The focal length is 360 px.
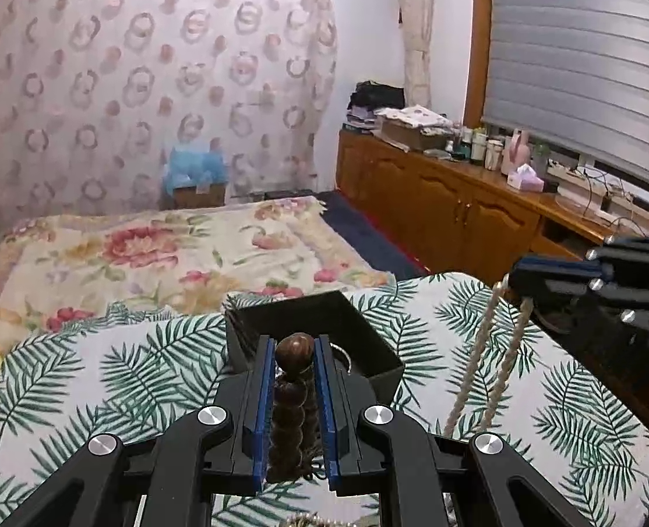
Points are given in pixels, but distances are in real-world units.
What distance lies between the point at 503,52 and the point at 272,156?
1566mm

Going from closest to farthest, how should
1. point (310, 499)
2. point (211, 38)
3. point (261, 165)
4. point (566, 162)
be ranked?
point (310, 499) < point (566, 162) < point (211, 38) < point (261, 165)

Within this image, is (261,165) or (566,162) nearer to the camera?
(566,162)

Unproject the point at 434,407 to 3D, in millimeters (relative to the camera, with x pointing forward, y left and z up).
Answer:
(326, -111, -142)

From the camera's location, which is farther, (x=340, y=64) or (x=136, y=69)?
(x=340, y=64)

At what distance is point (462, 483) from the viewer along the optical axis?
0.07 metres

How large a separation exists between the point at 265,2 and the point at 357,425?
2.29 metres

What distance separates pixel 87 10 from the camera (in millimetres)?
1243

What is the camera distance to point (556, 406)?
1.071ft

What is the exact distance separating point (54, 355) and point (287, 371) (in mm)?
343

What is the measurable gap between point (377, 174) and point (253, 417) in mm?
2109

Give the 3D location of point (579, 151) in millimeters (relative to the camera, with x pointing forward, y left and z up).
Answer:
(1375, -1269, 537)

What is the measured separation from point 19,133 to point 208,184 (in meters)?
1.21

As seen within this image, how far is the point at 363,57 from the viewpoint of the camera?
7.027 feet

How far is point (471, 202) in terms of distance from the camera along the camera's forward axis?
1.52 m

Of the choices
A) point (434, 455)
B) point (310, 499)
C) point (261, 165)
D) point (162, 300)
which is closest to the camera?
point (434, 455)

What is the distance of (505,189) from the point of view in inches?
53.62

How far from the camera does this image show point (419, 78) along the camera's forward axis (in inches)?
78.67

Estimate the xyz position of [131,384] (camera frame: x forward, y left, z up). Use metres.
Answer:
(0.300, 0.186, -0.120)

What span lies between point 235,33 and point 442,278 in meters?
1.92

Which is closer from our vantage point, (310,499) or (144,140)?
(310,499)

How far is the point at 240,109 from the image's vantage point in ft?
6.46

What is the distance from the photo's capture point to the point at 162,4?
4.755 feet
